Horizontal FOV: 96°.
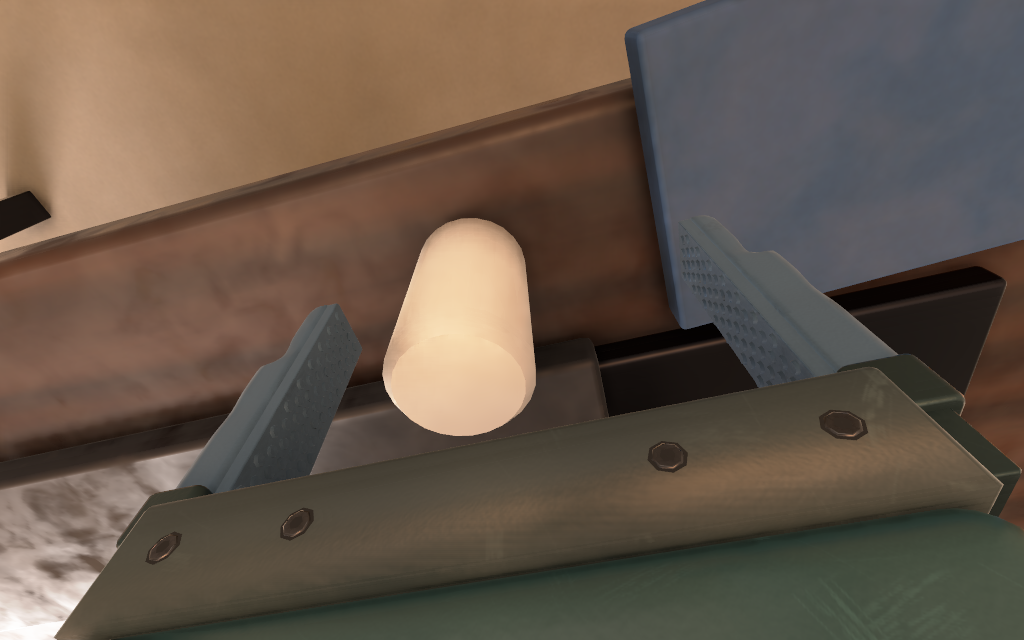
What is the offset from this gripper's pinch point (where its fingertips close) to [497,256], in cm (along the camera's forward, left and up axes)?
(5.0, 0.5, 1.8)

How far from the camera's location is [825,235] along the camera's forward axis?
0.21 m

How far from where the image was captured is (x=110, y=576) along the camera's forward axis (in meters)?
0.06

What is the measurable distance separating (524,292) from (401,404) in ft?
0.23

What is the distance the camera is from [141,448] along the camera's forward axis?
0.28m

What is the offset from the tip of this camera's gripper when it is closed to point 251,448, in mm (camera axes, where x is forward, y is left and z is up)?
(-51, 56, -38)

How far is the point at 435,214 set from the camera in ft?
0.75

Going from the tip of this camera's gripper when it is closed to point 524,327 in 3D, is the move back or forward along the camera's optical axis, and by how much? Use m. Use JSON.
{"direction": "forward", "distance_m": 0.021}

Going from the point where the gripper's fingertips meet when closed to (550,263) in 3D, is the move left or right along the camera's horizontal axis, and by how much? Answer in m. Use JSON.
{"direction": "right", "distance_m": 0.022}

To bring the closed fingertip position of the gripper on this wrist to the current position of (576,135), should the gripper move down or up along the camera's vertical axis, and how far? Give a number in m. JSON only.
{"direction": "up", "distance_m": 0.073}

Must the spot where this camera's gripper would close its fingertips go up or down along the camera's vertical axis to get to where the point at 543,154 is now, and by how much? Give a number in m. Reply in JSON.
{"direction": "up", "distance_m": 0.066}

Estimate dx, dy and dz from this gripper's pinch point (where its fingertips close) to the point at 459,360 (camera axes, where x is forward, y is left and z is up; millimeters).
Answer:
(6, 17, -24)

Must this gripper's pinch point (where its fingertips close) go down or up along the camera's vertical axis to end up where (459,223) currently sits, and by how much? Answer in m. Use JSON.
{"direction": "up", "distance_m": 0.037}

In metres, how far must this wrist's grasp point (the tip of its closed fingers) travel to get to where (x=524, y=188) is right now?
0.09

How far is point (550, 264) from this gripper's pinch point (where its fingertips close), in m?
0.10

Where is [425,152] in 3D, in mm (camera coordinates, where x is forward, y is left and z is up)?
(215, 40, 78)

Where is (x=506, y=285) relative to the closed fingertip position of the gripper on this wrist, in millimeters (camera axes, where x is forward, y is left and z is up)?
(33, 1, 4)

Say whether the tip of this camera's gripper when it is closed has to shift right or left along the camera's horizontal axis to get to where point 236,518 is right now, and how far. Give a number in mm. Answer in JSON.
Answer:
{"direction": "left", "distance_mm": 39}

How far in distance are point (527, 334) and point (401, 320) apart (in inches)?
1.84

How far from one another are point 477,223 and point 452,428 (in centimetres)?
10.1
